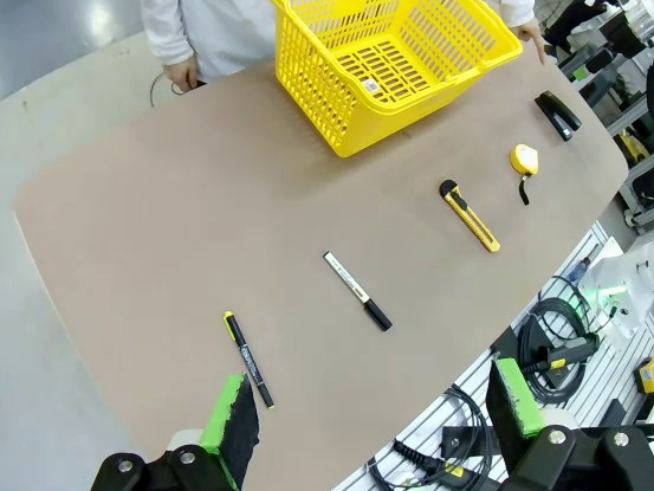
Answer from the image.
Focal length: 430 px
Q1. I'd like the distance from the camera to point column 221, row 99. In millimetres, please.
A1. 636 mm

Q2. Along the viewing direction, how far away is point column 325, row 425, in millimetres?
A2. 527 mm

Q3. distance from camera to point column 40, row 398, in millimetres?
A3. 1119 mm

Q4. Can you tell how far point column 368, row 71 is from the camera, in millimetres?
A4. 726 mm

Q5. Please tell me the depth of point column 354, row 483 as seen from the camera. In millimetres, please.
A5. 636 mm

Q6. Now find how far point column 40, row 398 is from point column 303, row 34. In millimetres, please.
A6. 1339 mm

